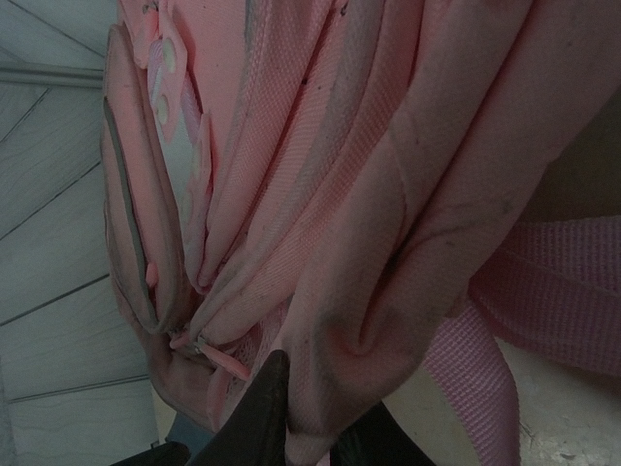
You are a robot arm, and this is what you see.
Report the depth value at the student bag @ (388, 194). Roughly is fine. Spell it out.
eight centimetres

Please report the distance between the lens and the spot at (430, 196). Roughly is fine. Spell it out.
eight centimetres

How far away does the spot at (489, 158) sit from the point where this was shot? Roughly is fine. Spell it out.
seven centimetres

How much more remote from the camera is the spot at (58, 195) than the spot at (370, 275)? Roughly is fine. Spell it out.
sixty-one centimetres

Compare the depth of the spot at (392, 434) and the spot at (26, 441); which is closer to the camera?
the spot at (392, 434)

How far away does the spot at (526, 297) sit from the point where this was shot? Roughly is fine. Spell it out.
ten centimetres

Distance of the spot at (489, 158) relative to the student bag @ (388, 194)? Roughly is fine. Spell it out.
two centimetres

